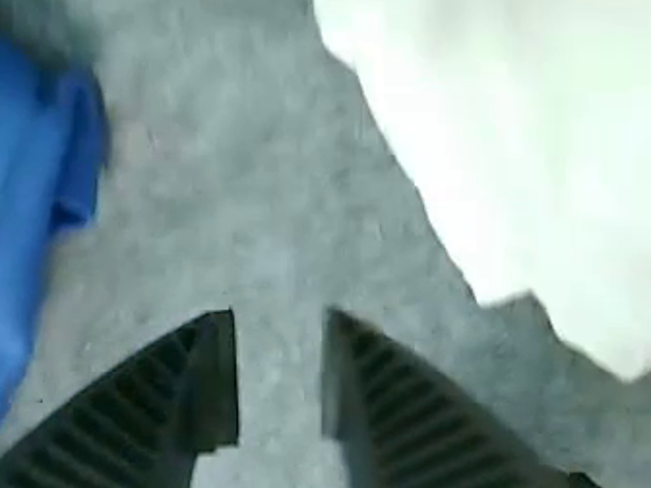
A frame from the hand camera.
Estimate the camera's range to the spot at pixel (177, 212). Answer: The spot at pixel (177, 212) sits about 7.9 inches away.
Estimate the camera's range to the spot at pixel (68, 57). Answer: The spot at pixel (68, 57) sits about 7.2 inches away.
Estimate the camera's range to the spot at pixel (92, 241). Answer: The spot at pixel (92, 241) sits about 8.0 inches away.
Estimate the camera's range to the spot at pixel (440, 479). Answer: The spot at pixel (440, 479) sits about 3.8 inches away.
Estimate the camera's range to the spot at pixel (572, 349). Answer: The spot at pixel (572, 349) sits about 9.0 inches away.
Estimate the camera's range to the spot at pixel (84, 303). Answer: The spot at pixel (84, 303) sits about 8.3 inches away.
